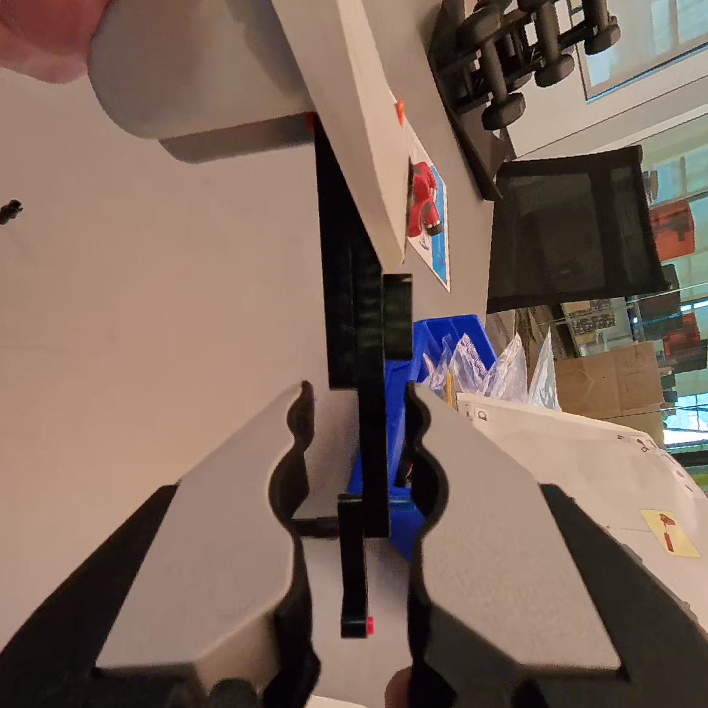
- the spot at pixel (394, 376) camera depth: 46.3 centimetres
- estimated 3D distance, the spot at pixel (394, 376) to the small black pin @ (6, 211): 31.4 centimetres
- farther of the spot at pixel (290, 8) and the spot at pixel (13, 489): the spot at pixel (13, 489)
- the spot at pixel (659, 11) to the spot at pixel (402, 676) straight line: 552.1 centimetres
- camera-to-small black pin @ (6, 211) distance: 23.1 centimetres
- distance from camera to the spot at pixel (402, 676): 26.9 centimetres
- the spot at pixel (221, 25) distance to camera: 11.1 centimetres
